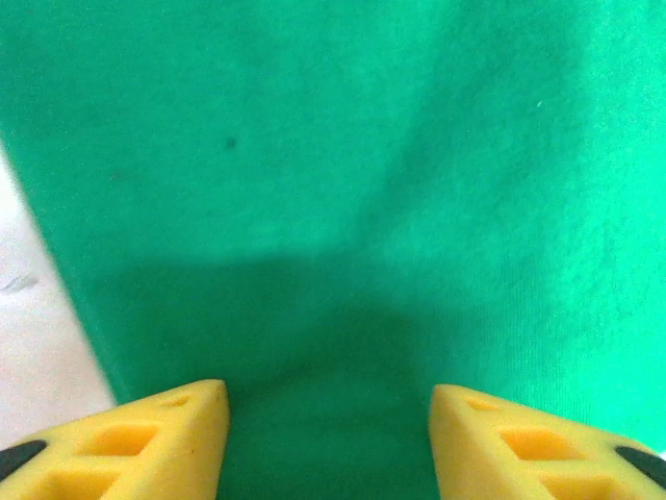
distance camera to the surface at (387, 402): 10.4 centimetres
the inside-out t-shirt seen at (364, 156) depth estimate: 9.8 centimetres
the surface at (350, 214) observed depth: 9.9 centimetres
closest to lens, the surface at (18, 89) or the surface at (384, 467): The surface at (18, 89)
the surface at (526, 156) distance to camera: 10.3 centimetres
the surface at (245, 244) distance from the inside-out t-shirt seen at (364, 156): 3.5 centimetres
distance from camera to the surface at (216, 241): 9.5 centimetres
